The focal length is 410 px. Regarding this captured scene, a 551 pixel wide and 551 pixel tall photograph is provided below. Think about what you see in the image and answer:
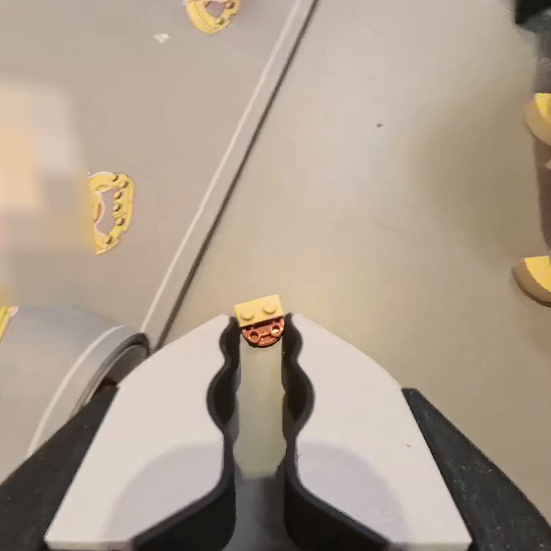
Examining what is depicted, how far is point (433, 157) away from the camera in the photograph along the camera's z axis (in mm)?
167

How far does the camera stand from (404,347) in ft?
0.466

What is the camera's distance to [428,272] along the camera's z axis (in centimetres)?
15.1

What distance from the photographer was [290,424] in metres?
0.133

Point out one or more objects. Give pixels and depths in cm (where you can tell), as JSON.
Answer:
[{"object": "open instruction booklet", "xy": [73, 90]}, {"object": "grey desk", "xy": [381, 194], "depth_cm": 16.2}]

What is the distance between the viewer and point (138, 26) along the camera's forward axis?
0.608 ft

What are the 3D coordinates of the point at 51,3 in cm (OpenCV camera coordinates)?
(-9.3, -10.8, 19.0)

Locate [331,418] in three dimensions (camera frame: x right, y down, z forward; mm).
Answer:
(12, 31, 81)

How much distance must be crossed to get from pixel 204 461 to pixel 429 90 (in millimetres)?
165

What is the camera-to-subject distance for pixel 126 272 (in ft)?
0.487

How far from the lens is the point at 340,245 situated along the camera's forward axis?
15.5 cm

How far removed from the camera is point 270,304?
14.0 centimetres
